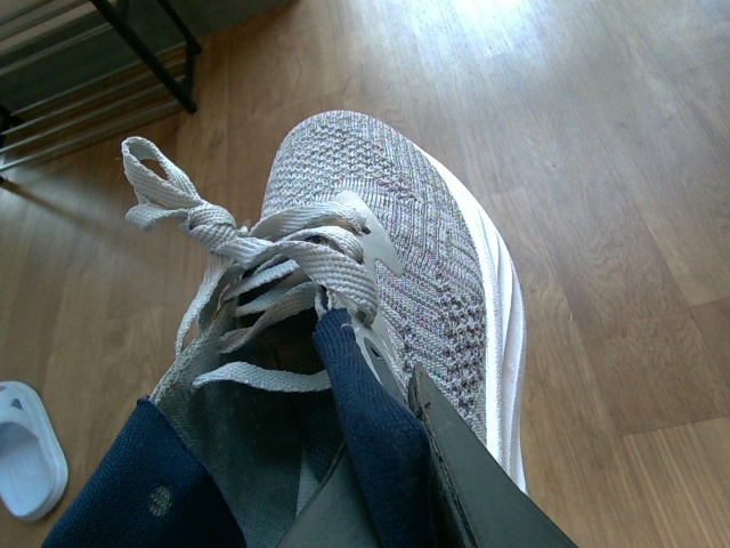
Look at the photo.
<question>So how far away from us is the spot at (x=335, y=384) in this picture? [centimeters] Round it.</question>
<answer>Roughly 8 centimeters from the viewpoint.</answer>
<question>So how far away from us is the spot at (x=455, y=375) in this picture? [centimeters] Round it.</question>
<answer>Roughly 13 centimeters from the viewpoint.</answer>
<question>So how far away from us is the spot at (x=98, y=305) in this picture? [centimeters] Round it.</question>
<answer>Roughly 80 centimeters from the viewpoint.</answer>
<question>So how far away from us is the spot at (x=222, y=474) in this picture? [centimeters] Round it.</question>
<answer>Roughly 12 centimeters from the viewpoint.</answer>
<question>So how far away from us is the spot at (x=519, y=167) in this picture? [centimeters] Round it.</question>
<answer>Roughly 63 centimeters from the viewpoint.</answer>
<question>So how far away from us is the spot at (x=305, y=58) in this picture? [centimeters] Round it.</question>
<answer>Roughly 88 centimeters from the viewpoint.</answer>
